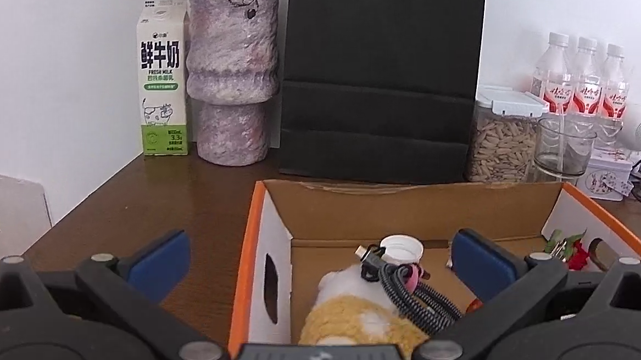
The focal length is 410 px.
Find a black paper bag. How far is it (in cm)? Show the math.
Position in the image: (384, 25)
Endpoints: (287, 21), (480, 35)
Size in pixels = √((480 - 287)² + (35 - 21)²) = 194 px
Actual size ≈ 24.8 cm
Depth = focal length × actual size / size in pixels = 410 × 24.8 / 194 = 52.4 cm
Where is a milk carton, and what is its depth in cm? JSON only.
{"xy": [161, 37], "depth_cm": 54.3}
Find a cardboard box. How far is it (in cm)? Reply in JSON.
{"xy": [305, 230], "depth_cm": 38.9}
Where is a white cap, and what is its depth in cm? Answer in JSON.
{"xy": [396, 243], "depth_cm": 37.5}
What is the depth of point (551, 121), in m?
0.507
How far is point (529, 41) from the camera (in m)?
0.589
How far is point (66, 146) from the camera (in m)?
0.721
